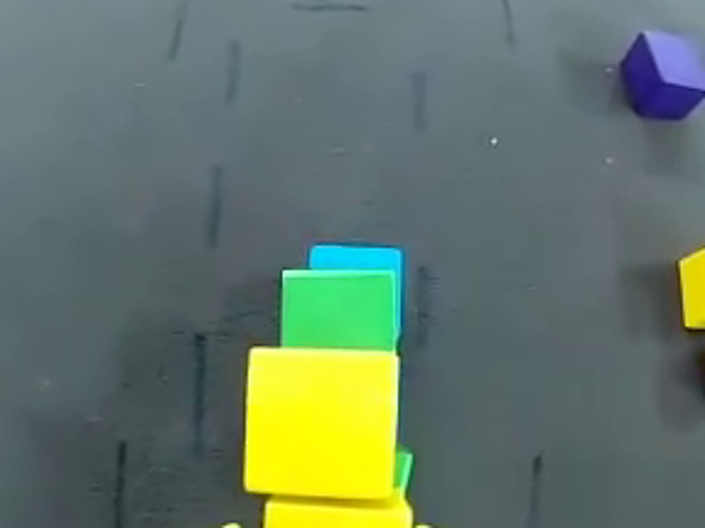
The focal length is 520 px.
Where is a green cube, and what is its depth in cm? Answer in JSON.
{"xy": [332, 308], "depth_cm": 13.6}
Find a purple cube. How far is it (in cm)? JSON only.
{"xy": [664, 74], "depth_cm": 16.8}
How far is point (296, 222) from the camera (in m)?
0.202
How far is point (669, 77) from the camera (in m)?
0.168
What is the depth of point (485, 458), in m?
0.185
